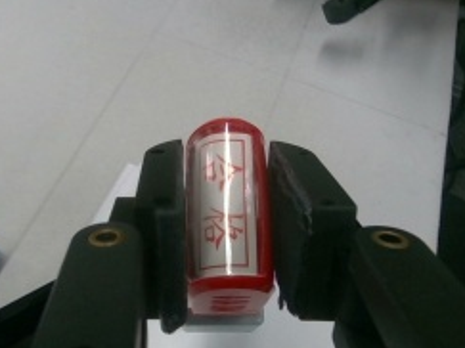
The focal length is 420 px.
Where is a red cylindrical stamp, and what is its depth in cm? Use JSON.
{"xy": [228, 255], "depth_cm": 9.7}
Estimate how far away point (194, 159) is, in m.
0.108
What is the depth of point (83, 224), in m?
0.208
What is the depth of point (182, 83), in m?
0.258
